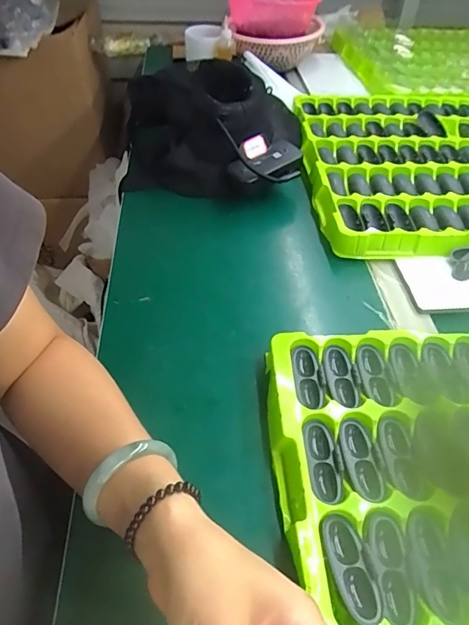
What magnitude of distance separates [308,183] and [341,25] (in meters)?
0.721

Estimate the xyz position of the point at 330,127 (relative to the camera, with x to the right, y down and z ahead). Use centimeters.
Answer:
(15.4, -29.7, 71.9)

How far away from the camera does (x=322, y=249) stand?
0.545 meters

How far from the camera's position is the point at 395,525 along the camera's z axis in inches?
12.27

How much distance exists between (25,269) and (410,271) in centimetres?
40.4

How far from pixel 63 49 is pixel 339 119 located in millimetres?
760

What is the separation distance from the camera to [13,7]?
86.6 cm

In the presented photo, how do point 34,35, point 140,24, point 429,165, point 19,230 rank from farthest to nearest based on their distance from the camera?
point 140,24, point 34,35, point 429,165, point 19,230

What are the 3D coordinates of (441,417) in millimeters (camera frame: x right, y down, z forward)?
(169, 86, 366)

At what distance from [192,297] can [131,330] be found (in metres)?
0.081

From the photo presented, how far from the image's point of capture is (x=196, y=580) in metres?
0.218

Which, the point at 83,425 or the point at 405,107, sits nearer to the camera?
the point at 83,425

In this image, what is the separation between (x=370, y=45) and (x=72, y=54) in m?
0.695

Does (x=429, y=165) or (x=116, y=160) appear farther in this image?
(x=116, y=160)

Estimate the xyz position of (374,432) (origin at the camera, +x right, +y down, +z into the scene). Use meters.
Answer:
(0.113, 0.097, 0.360)

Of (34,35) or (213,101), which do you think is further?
(34,35)

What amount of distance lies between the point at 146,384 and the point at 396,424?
8.63 inches

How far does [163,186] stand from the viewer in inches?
25.24

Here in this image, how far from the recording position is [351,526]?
30.9 cm

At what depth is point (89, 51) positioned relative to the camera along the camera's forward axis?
1.080 meters

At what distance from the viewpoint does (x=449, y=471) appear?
339 millimetres

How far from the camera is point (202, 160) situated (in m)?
0.597

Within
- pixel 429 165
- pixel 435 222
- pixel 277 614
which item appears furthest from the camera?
pixel 429 165
